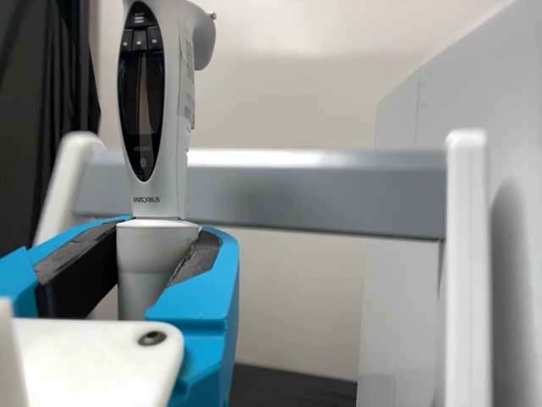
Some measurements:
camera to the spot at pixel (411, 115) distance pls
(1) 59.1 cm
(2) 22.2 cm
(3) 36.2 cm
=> 3
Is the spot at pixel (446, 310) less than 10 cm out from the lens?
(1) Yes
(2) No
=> 2
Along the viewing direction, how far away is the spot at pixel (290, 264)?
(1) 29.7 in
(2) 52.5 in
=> 1
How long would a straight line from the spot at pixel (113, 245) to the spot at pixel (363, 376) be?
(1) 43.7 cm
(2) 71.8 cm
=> 1
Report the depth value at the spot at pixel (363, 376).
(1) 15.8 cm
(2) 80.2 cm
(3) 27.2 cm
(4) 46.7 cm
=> 4
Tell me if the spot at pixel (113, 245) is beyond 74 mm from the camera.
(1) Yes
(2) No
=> 1
